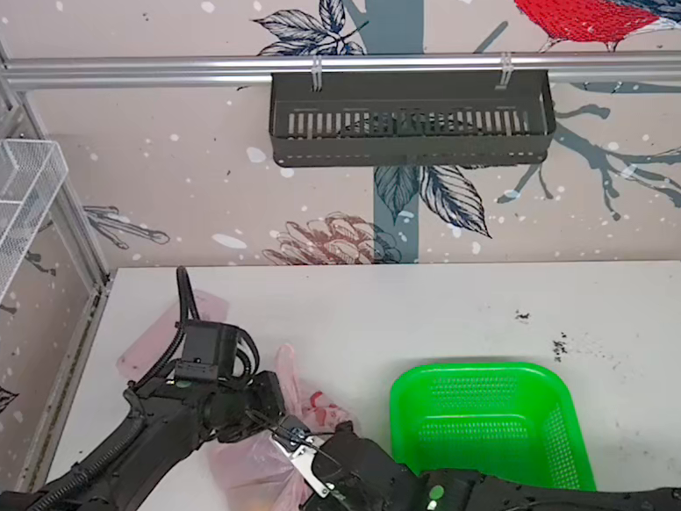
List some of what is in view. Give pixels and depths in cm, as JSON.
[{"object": "aluminium horizontal frame bar", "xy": [306, 65], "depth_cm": 94.0}]
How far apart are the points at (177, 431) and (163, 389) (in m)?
0.064
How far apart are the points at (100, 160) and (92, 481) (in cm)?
77.6
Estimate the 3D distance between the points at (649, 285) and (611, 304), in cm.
9.3
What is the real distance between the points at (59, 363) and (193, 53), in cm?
60.4
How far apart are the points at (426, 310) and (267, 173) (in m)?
0.381
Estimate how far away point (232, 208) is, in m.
1.190
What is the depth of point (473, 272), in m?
1.260
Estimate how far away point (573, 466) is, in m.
0.879
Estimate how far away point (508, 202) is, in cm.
119.7
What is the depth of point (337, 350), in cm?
111.9
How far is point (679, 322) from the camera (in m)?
1.174
